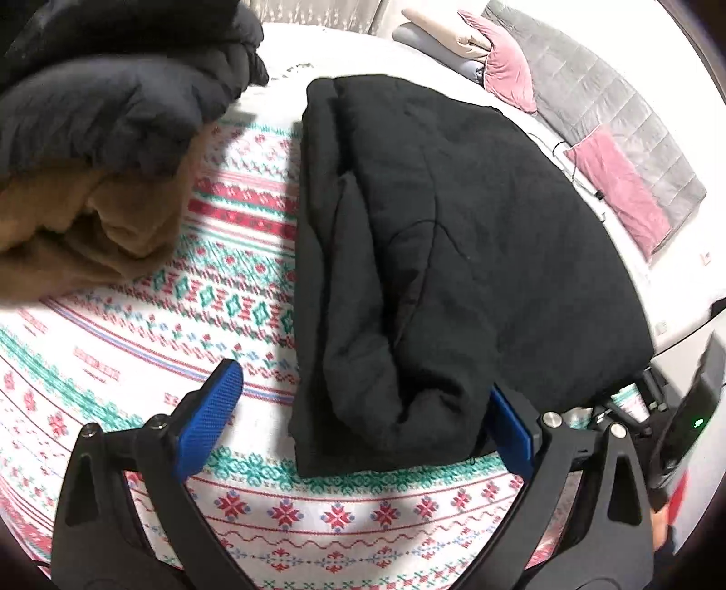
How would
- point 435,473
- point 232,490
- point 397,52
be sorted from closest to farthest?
point 232,490, point 435,473, point 397,52

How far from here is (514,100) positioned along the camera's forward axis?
1.053 metres

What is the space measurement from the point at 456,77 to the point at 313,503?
4.634ft

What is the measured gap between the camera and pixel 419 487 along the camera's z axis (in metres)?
0.128

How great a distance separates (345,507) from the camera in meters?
0.112

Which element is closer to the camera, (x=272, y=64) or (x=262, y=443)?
(x=262, y=443)

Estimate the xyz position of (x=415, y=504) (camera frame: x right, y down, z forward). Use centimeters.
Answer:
(3.6, 12.8, 12.1)

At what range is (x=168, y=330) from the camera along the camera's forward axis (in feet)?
0.427

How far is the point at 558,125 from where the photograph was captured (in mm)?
1055

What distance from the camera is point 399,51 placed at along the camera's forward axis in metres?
0.894

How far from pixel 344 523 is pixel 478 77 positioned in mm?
1608

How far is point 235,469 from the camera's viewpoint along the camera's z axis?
0.107 meters

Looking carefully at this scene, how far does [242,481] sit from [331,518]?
1.98 inches

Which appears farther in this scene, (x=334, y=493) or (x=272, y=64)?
(x=272, y=64)

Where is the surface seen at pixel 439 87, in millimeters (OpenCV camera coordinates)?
(267, -615, 675)

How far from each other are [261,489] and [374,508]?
0.062 meters

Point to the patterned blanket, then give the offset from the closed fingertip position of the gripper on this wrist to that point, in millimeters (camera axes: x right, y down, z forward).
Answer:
(136, 363), offset (-120, 9, -15)

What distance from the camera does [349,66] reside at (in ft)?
1.719
